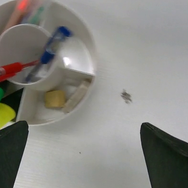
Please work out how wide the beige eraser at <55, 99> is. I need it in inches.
I'd put it at 1.2in.
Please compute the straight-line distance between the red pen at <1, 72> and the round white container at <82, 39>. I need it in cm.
About 11.1cm.
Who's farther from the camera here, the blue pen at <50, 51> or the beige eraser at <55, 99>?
The beige eraser is the more distant one.
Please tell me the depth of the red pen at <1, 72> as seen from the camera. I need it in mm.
Somewhere near 167mm.
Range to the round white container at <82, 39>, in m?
Roughly 0.234m from the viewpoint.
